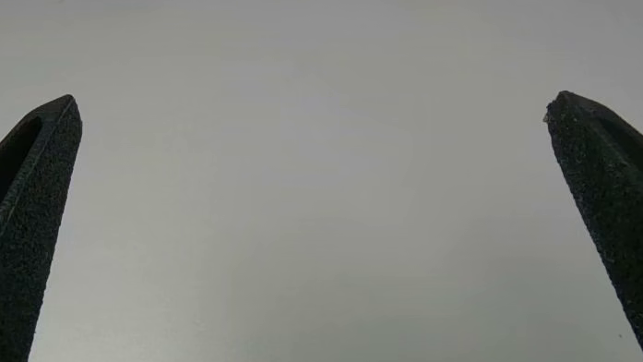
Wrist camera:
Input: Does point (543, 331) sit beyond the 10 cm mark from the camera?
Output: yes
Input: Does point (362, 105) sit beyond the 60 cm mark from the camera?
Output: no
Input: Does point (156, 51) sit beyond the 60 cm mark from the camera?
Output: no
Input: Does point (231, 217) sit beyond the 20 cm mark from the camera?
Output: yes
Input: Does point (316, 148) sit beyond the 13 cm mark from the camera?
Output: yes
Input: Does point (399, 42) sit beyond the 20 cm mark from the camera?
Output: yes
